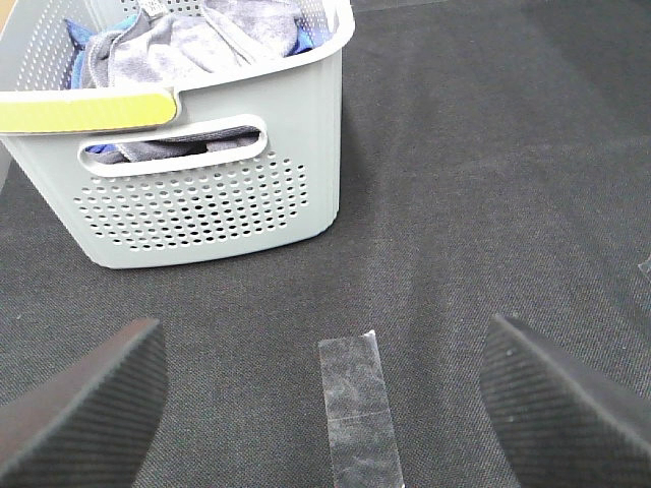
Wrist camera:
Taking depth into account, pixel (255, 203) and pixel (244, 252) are 6.1 cm apart.
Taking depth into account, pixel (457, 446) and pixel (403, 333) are 8.8 cm apart.
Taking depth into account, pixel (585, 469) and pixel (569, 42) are 68.9 cm apart.
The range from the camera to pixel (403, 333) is 39.3 cm.
